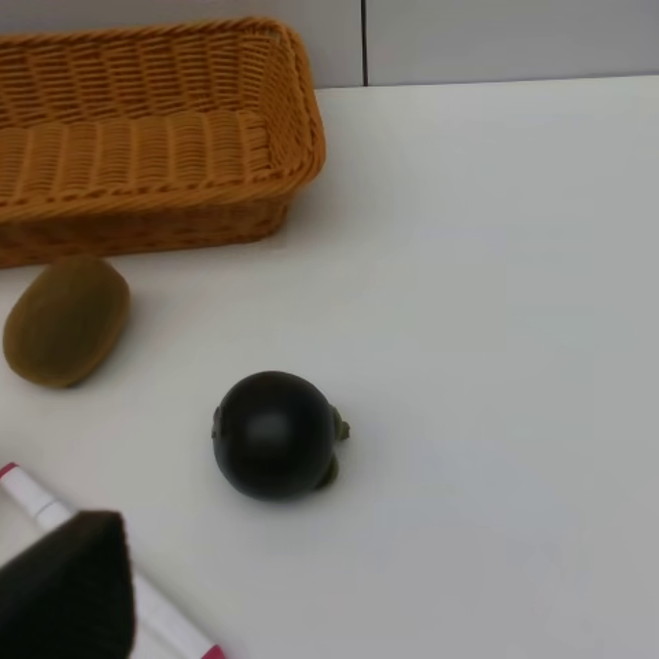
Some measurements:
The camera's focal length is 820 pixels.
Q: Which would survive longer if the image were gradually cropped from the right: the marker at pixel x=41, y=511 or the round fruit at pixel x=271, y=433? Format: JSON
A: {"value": "the marker"}
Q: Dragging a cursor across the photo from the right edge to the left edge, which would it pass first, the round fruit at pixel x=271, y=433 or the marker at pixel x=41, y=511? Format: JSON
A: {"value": "the round fruit"}
